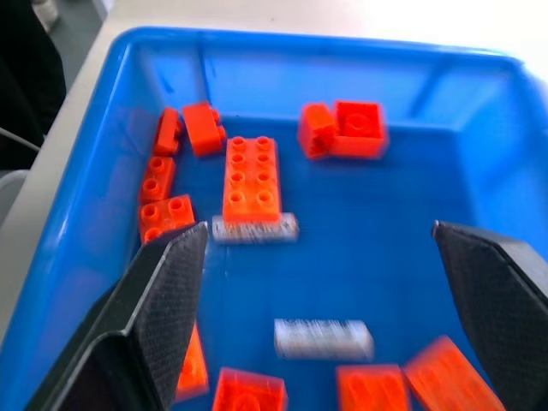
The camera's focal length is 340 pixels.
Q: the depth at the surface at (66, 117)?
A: 24.4 centimetres
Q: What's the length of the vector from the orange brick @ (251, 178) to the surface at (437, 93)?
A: 13.3 centimetres
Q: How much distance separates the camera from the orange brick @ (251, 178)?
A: 19.8 centimetres
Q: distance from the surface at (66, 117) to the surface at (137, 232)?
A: 11.8 centimetres
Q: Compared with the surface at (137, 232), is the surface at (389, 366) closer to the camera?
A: yes
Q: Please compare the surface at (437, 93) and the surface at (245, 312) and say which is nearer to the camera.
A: the surface at (245, 312)
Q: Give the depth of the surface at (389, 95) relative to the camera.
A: 21.7 centimetres
